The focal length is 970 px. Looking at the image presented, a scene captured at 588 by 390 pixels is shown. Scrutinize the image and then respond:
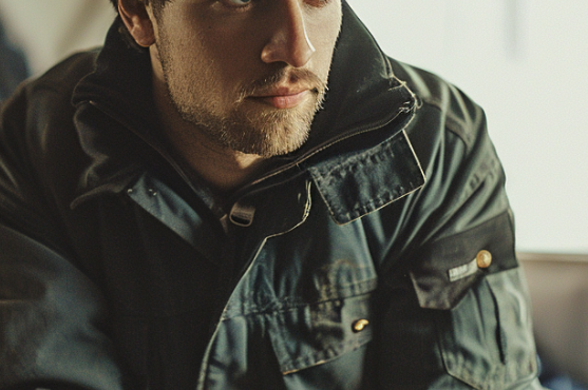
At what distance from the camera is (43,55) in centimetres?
236

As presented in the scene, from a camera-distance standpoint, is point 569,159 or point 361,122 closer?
point 361,122

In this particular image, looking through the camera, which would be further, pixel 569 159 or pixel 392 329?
pixel 569 159

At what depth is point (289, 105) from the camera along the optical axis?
931 mm

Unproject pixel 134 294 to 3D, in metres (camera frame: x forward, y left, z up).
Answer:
(0.99, 0.16, -0.10)

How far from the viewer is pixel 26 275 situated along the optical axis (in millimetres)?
944

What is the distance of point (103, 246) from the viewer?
100 cm

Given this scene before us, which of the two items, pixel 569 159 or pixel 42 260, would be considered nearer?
pixel 42 260

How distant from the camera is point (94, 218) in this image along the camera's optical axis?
100 centimetres

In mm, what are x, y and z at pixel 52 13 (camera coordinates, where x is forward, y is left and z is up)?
(2382, 604, 455)

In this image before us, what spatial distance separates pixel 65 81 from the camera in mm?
1086

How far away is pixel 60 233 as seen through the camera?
1002 mm

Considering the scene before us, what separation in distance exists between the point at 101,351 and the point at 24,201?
177 mm

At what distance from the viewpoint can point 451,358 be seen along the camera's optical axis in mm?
965

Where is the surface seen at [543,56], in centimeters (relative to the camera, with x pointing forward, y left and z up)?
(216, -55, 31)

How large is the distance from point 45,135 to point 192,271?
218 mm

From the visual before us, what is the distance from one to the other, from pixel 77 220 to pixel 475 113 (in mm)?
450

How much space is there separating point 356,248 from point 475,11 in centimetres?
130

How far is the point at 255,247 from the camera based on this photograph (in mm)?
952

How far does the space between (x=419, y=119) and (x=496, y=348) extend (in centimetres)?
25

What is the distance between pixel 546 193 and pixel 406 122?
4.10ft
